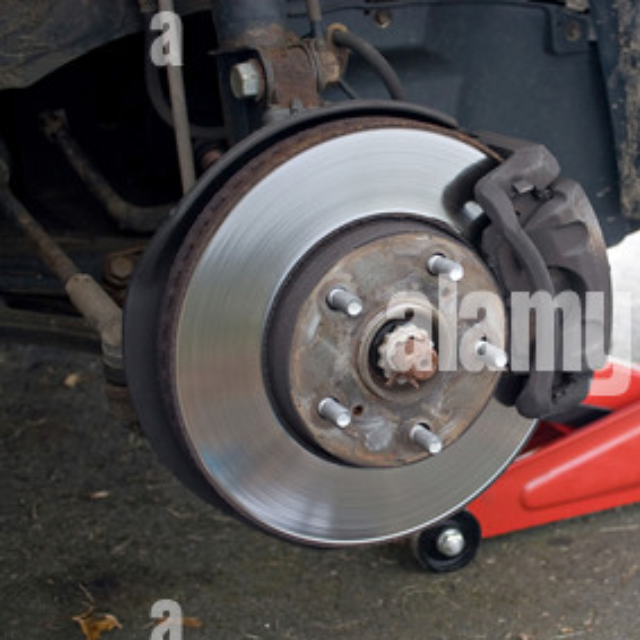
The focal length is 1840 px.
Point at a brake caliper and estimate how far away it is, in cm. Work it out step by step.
Position in the image: (546, 274)
Edge pixels: (521, 141), (568, 408)
Size in pixels = √((568 − 521)² + (408 − 141)²) = 271 px
True size ≈ 18.0 cm
Depth = focal length × true size / size in pixels = 1840 × 18.0 / 271 = 122.2 cm
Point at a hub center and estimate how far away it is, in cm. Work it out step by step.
Position in the image: (381, 344)
Edge pixels: (347, 462), (414, 222)
Size in pixels = √((414 − 347)² + (462 − 222)²) = 249 px
True size ≈ 15.7 cm
Depth = focal length × true size / size in pixels = 1840 × 15.7 / 249 = 116.0 cm
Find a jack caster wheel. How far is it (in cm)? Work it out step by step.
Position in the image: (446, 543)
Edge pixels: (417, 559), (478, 528)
Size in pixels = √((478 − 417)² + (559 − 528)²) = 68 px
True size ≈ 5.7 cm
Depth = focal length × true size / size in pixels = 1840 × 5.7 / 68 = 154.2 cm
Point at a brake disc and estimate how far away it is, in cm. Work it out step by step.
Position in the image: (324, 335)
Edge pixels: (320, 543), (329, 123)
Size in pixels = √((329 − 320)² + (543 − 123)²) = 420 px
True size ≈ 26.6 cm
Depth = focal length × true size / size in pixels = 1840 × 26.6 / 420 = 116.5 cm
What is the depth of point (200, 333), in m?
1.140
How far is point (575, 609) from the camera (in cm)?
147.9
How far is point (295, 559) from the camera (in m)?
1.557
